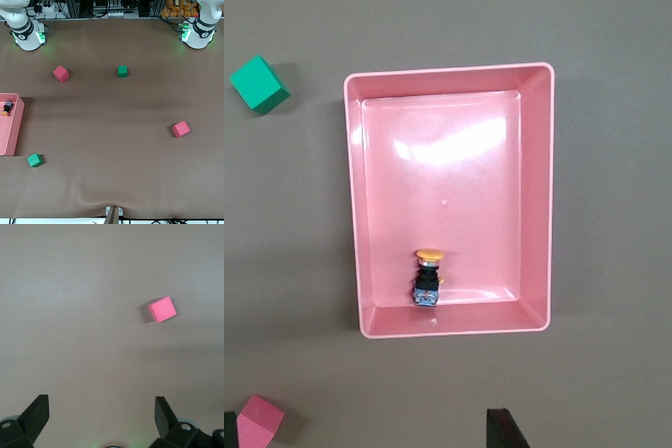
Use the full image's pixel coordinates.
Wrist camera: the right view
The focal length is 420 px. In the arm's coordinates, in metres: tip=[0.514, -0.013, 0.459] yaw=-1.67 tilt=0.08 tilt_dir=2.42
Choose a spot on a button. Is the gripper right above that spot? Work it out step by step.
Button: at (428, 276)
Spot straight below the gripper: (395, 244)
Error right in the image ≈ 0.046 m
Error up in the image ≈ -0.043 m
Image right, in the arm's axes = (cos(yaw), sin(yaw)) = (cos(-1.67), sin(-1.67)) = (-0.099, -0.995)
Image up, in the arm's axes = (-sin(yaw), cos(yaw)) = (0.995, -0.099)
Move = error right × image right + error up × image up = 0.046 × (-0.099, -0.995) + (-0.043) × (0.995, -0.099) = (-0.047, -0.042) m
Goal = tip + move = (0.514, -0.013) + (-0.047, -0.042) = (0.467, -0.055) m
Length of the move = √((-0.047)² + (-0.042)²) = 0.063 m
Lined up (within 0.02 m)? 0.063 ≥ 0.02, so no
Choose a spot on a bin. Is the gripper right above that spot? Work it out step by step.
Bin: at (454, 328)
Spot straight below the gripper: (395, 244)
Error right in the image ≈ 0.078 m
Error up in the image ≈ -0.098 m
Image right, in the arm's axes = (cos(yaw), sin(yaw)) = (cos(-1.67), sin(-1.67)) = (-0.099, -0.995)
Image up, in the arm's axes = (-sin(yaw), cos(yaw)) = (0.995, -0.099)
Move = error right × image right + error up × image up = 0.078 × (-0.099, -0.995) + (-0.098) × (0.995, -0.099) = (-0.105, -0.068) m
Goal = tip + move = (0.514, -0.013) + (-0.105, -0.068) = (0.409, -0.081) m
Length of the move = √((-0.105)² + (-0.068)²) = 0.125 m
Lined up (within 0.02 m)? 0.125 ≥ 0.02, so no
